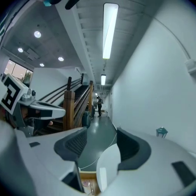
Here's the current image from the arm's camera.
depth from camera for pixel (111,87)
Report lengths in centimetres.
That's 394.2 centimetres.
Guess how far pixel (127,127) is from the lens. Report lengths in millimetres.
1174 millimetres or so.
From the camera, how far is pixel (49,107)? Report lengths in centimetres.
About 13.4 centimetres from the camera.
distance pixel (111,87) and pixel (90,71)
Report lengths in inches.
About 82.3 inches.
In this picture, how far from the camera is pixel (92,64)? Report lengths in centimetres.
211.0 centimetres or so.
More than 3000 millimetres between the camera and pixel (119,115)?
No
